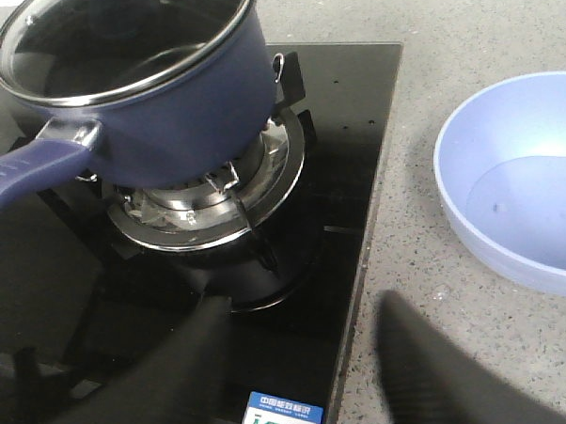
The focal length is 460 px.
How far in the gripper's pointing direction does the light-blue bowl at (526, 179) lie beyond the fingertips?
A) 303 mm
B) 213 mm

B

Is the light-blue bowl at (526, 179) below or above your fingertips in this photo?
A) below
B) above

B

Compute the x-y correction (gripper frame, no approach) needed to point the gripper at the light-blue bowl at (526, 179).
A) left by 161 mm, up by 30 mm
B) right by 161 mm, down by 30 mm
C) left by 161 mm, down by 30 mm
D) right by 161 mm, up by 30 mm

B

